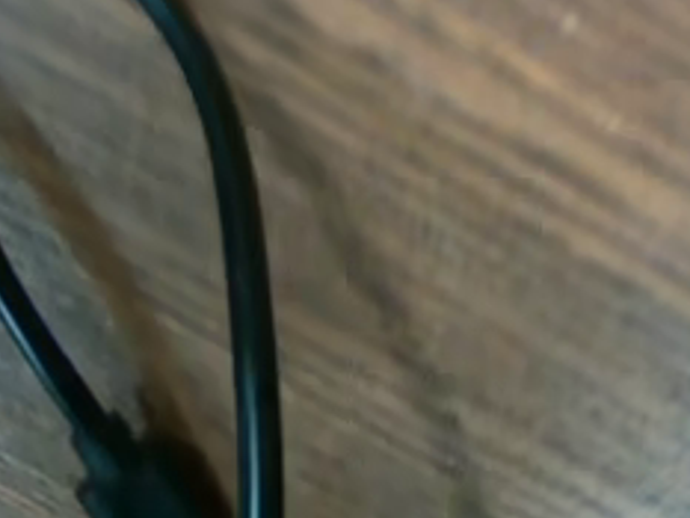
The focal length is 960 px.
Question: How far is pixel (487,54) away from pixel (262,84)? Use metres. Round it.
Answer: I'd say 0.02 metres.

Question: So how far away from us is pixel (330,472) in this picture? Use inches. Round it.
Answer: Close to 4 inches.

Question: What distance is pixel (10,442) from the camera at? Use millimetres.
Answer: About 103 millimetres.

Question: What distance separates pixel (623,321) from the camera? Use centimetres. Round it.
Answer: The depth is 10 centimetres.

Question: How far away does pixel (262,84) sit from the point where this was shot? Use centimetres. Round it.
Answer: 9 centimetres or so.

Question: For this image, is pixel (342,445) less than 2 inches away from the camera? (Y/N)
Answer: N.

